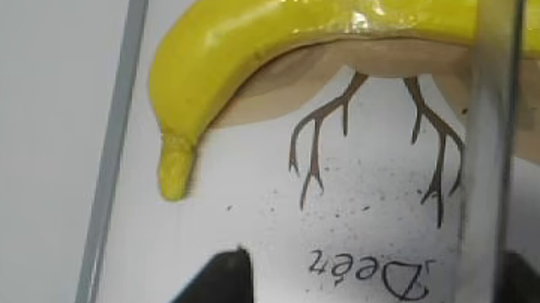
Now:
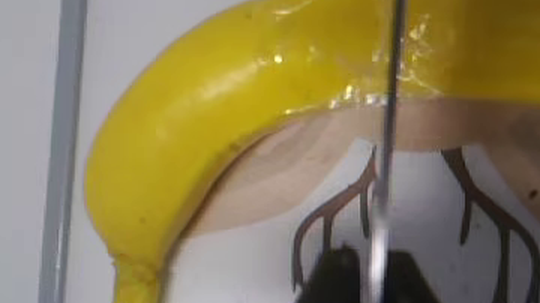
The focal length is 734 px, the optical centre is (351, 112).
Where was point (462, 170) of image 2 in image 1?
[417, 91]
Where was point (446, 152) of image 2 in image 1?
[406, 78]
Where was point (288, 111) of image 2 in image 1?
[299, 31]
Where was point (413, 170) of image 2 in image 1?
[382, 89]
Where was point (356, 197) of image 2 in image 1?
[339, 106]
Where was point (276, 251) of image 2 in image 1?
[279, 141]
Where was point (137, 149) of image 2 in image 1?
[191, 49]
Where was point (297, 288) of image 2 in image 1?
[292, 169]
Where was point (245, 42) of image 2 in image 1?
out of view
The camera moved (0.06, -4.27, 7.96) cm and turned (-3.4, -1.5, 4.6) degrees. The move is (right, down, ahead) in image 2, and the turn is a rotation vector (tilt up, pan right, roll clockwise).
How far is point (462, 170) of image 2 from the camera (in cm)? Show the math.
In image 1: (417, 91)
Lens distortion: small
Corrected for the turn = (417, 91) rotated by (3.4, 1.5, -4.6) degrees = (433, 41)
Shift in y = 41 - 170 = -129 px
Pixels from centre = 41 - 112 = -71 px
Depth = (focal length · move down - pixels from centre · move ahead) / shift = (734 · (-4.27) - (-71) · 7.96) / (-129) = (-3134.18 - (-565.16)) / (-129) = -2569.02 / (-129) = 19.9 cm
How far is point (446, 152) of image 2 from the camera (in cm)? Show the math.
In image 1: (406, 78)
Lens distortion: small
Corrected for the turn = (406, 78) rotated by (3.4, 1.5, -4.6) degrees = (421, 29)
Shift in y = 29 - 152 = -123 px
Pixels from centre = 29 - 112 = -83 px
Depth = (focal length · move down - pixels from centre · move ahead) / shift = (734 · (-4.27) - (-83) · 7.96) / (-123) = (-3134.18 - (-660.68)) / (-123) = -2473.5 / (-123) = 20.1 cm
